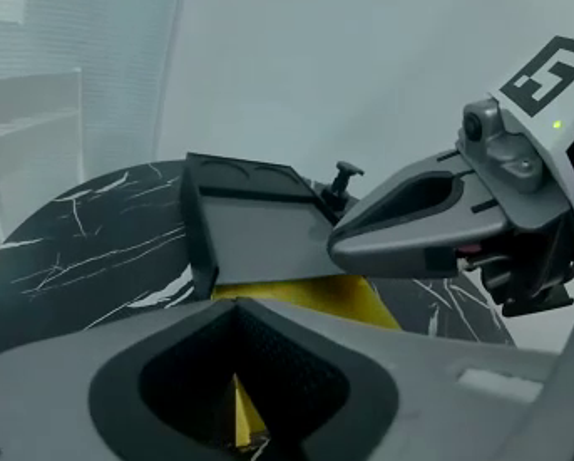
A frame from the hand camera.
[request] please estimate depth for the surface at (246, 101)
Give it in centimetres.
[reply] roughly 88.6 cm
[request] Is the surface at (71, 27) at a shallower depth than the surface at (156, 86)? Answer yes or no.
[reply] yes
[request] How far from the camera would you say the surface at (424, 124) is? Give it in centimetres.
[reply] roughly 64.1 cm
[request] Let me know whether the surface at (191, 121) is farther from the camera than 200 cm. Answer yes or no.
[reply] no
